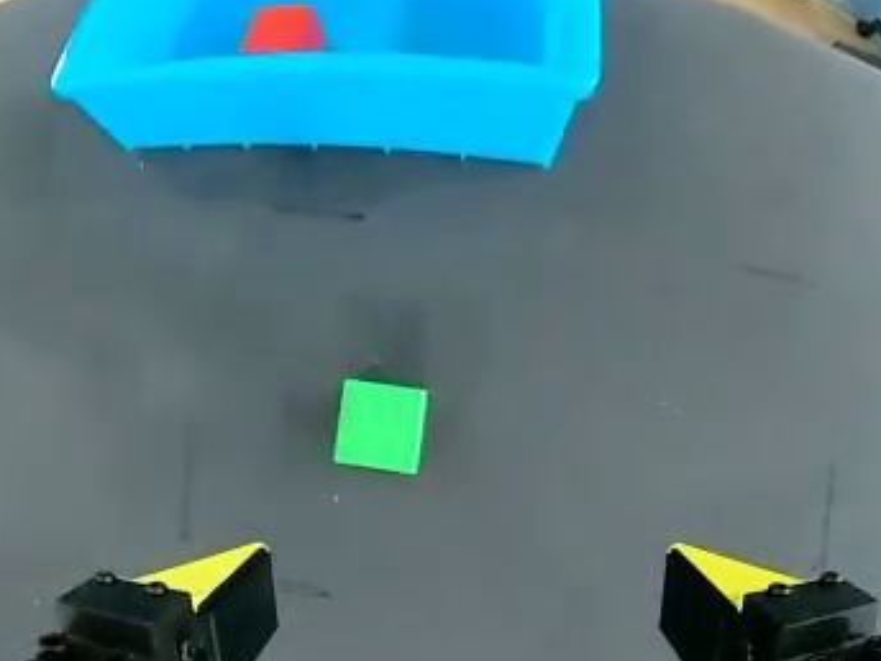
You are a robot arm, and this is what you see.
Suppose another picture is butted against this photo's right edge. Is the small red cube seen at [280, 29] nearer that shared border than the opposite edge?
Answer:
no
Rotating the picture 90 degrees counterclockwise, which would sit farther right, the small red cube seen at [280, 29] or the green cube seen at [382, 418]?
Answer:
the green cube
Should a centred tool travel towards or away from the left side of the frame to grab the small red cube seen at [280, 29]?
Answer:
towards
